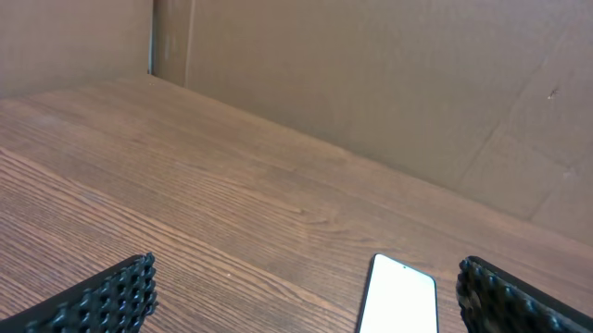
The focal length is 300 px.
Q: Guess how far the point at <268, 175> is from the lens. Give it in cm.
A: Somewhere near 45.7 centimeters.
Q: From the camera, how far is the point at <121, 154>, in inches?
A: The point at <121, 154> sits about 15.8 inches away.
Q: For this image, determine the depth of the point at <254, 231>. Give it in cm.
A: Approximately 34.6 centimeters.
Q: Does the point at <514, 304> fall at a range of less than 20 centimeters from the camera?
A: Yes.
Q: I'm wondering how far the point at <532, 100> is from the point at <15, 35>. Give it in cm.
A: 82.8 centimeters or so.
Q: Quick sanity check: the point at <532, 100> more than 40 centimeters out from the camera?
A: Yes.
